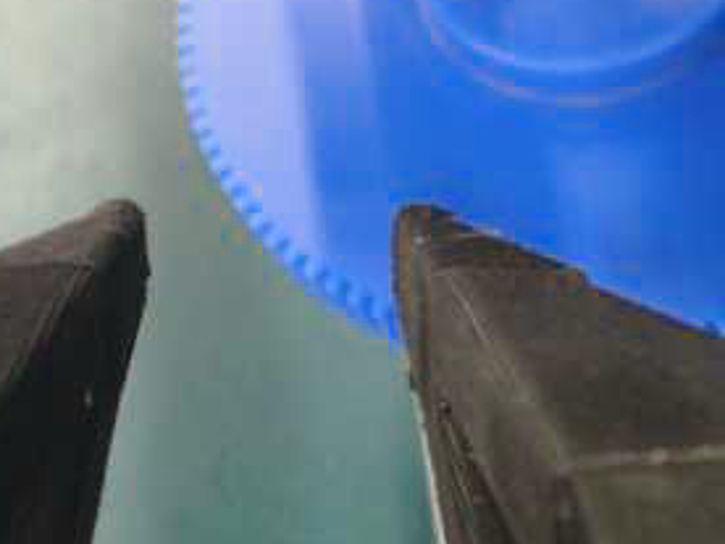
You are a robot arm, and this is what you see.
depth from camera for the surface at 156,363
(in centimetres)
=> About 36.9 cm from the camera.
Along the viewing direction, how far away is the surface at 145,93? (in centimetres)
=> Estimated at 40.3 cm.
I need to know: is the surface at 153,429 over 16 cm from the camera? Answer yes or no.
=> yes
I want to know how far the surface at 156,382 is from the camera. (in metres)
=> Looks like 0.367 m.
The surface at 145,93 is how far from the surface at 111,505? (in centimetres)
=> Best guess: 10.3 cm.
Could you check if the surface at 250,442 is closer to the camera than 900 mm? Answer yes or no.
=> yes
